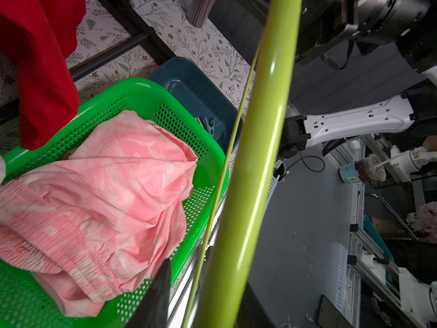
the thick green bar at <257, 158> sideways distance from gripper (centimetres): 1.9 right
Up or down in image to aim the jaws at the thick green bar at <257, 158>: up
